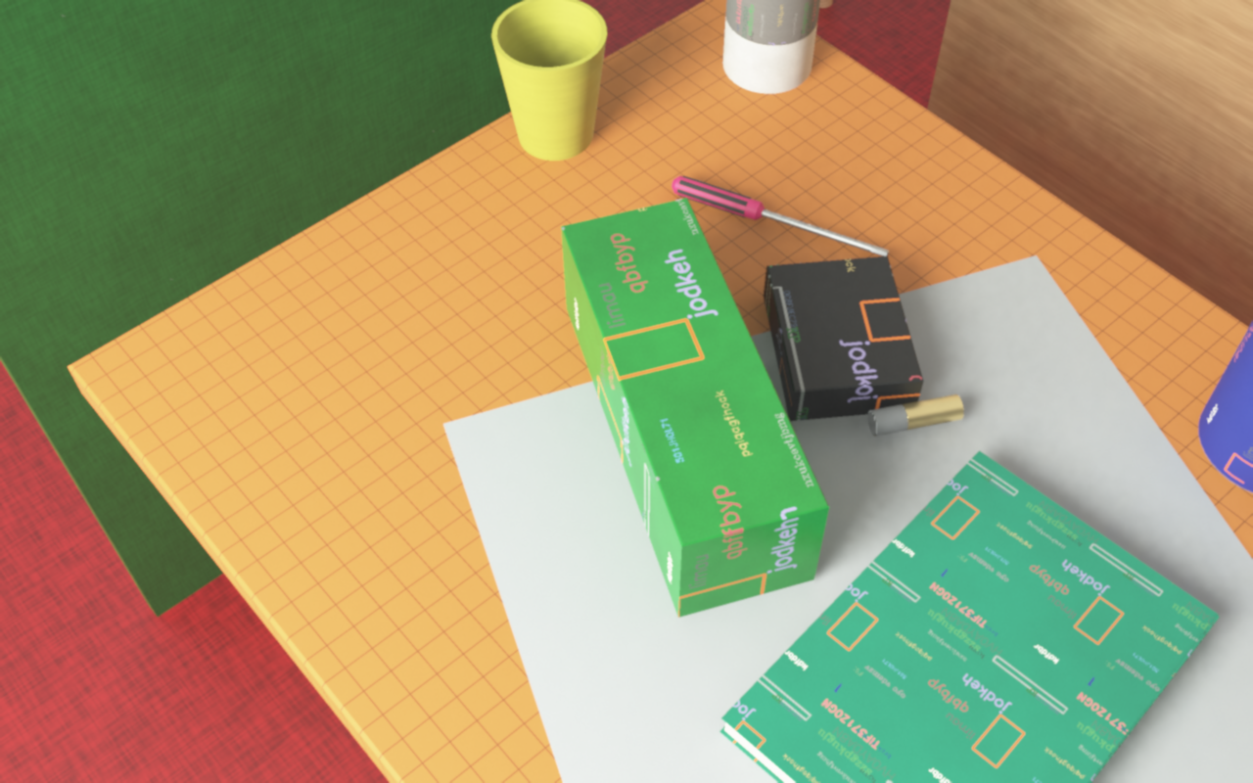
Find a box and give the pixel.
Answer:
(840, 338)

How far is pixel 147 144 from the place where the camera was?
1030mm

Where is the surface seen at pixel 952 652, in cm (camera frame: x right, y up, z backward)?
(15.6, -12.4, -66.1)

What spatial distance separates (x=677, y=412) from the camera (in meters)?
0.678

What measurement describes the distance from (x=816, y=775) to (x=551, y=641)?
0.145 meters

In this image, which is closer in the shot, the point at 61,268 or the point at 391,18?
the point at 61,268

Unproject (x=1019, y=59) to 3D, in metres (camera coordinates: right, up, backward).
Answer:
(0.347, 0.294, -1.224)

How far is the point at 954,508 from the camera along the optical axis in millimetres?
709

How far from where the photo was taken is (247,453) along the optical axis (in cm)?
75.3

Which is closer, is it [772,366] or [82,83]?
[772,366]

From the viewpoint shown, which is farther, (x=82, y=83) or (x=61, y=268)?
(x=61, y=268)

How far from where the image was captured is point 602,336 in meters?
0.708

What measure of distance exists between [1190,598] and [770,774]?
0.739 ft

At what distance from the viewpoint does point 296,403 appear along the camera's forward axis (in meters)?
0.773

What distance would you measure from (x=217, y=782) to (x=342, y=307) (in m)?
0.678

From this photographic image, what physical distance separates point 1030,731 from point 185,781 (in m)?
0.922

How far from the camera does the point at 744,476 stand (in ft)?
2.152

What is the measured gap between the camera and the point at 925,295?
816 millimetres
